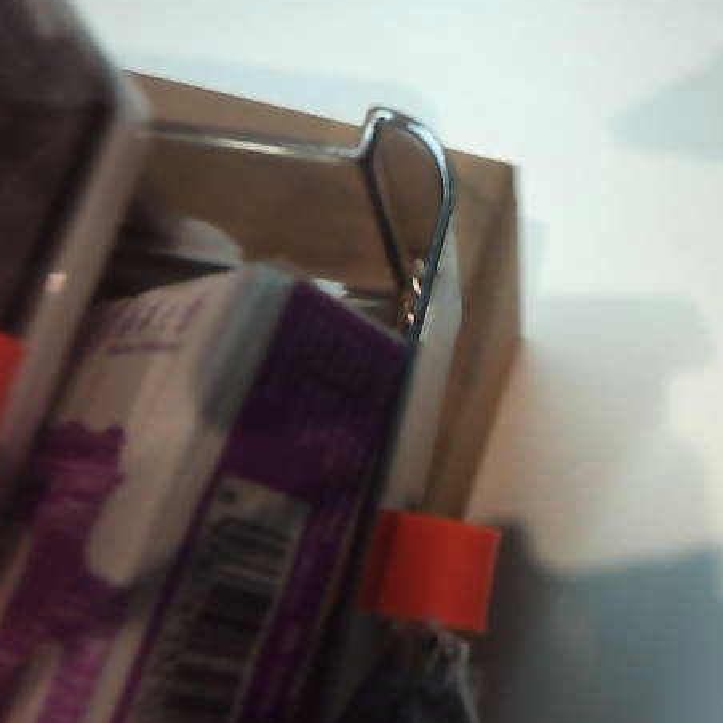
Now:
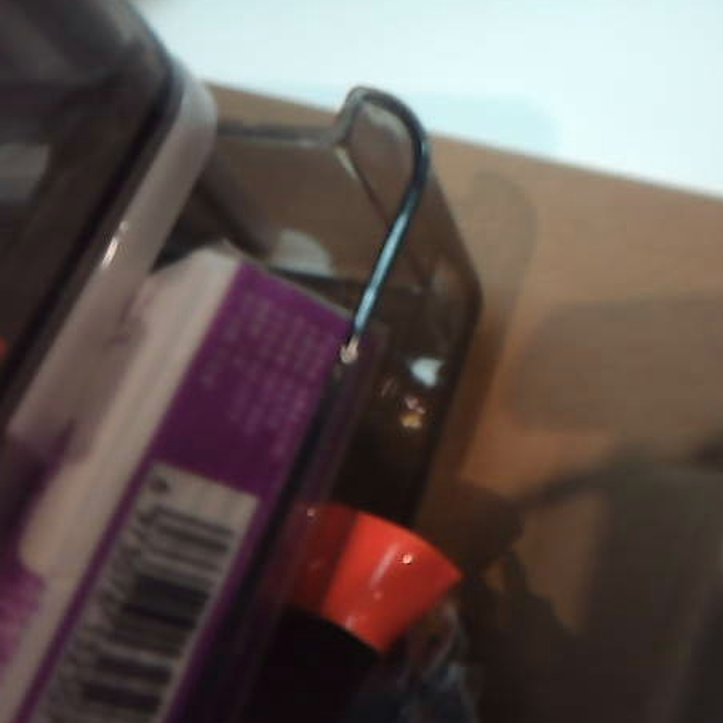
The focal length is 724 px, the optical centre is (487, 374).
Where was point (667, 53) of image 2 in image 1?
[420, 17]
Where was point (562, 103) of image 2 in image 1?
[324, 60]
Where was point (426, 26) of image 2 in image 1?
out of view
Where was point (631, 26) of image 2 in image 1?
out of view
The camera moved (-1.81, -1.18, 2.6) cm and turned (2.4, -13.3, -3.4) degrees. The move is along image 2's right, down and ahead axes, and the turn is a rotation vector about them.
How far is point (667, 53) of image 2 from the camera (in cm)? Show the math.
Match in image 1: (420, 17)
Lens distortion: small
With the camera's turn undone = (420, 17) rotated by (-2.4, 13.3, 3.4) degrees = (609, 53)
Shift in x = 609 − 667 = -58 px
Pixels from centre = 609 − 487 = 122 px
Depth = (focal length × move right − pixels from centre × move ahead) / shift = (724 × (-1.81) − 122 × 2.6) / (-58) = (-1310.44 − 317.2) / (-58) = -1627.64 / (-58) = 28.1 cm
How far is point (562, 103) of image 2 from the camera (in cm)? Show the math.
Match in image 1: (324, 60)
Lens distortion: small
With the camera's turn undone = (324, 60) rotated by (-2.4, 13.3, 3.4) degrees = (513, 98)
Shift in x = 513 − 562 = -49 px
Pixels from centre = 513 − 487 = 26 px
Depth = (focal length × move right − pixels from centre × move ahead) / shift = (724 × (-1.81) − 26 × 2.6) / (-49) = (-1310.44 − 67.6) / (-49) = -1378.04 / (-49) = 28.1 cm
